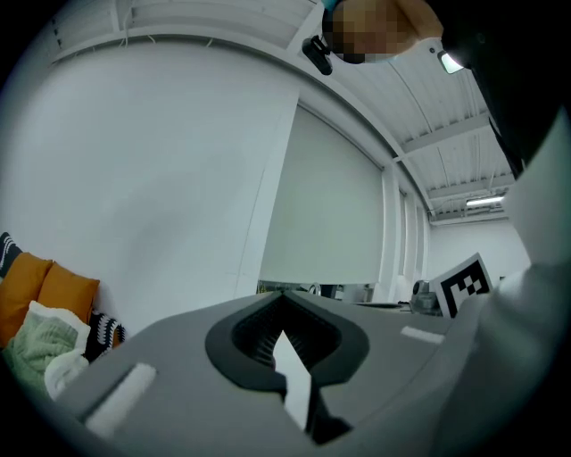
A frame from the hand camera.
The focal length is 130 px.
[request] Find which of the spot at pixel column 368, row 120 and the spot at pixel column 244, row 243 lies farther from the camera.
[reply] The spot at pixel column 368, row 120.
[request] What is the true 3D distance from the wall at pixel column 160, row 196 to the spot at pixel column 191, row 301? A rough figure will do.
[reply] 46cm.
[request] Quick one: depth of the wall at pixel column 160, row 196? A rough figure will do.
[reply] 44cm.
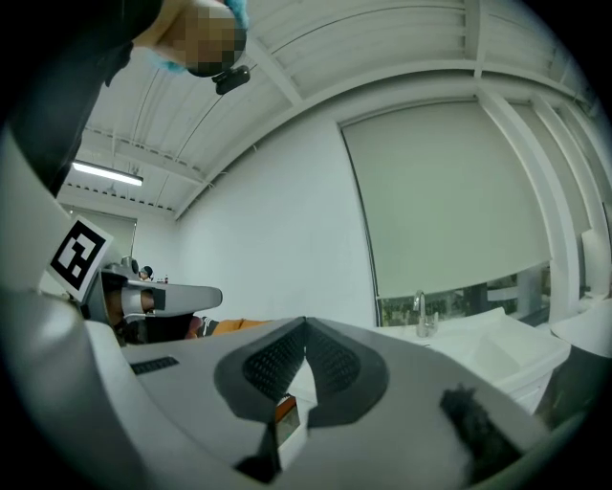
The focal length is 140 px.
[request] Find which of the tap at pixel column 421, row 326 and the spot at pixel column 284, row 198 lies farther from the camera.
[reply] The spot at pixel column 284, row 198.
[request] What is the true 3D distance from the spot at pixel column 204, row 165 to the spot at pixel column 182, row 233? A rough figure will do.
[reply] 174cm.
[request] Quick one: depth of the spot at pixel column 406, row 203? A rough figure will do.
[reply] 85cm.
